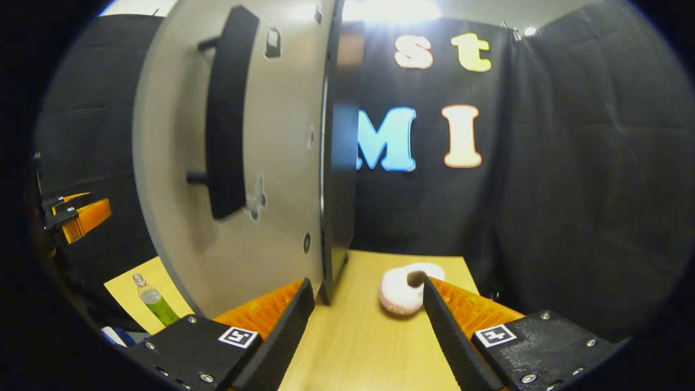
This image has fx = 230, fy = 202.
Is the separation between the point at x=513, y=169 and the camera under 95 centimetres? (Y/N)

Y.

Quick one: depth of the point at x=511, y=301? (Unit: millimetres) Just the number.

613

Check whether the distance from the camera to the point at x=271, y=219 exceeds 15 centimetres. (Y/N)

Y.

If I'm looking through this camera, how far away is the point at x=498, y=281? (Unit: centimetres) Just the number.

73.8

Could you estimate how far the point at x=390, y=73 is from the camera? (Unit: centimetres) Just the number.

85.7

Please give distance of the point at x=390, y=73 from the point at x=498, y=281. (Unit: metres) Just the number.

1.131

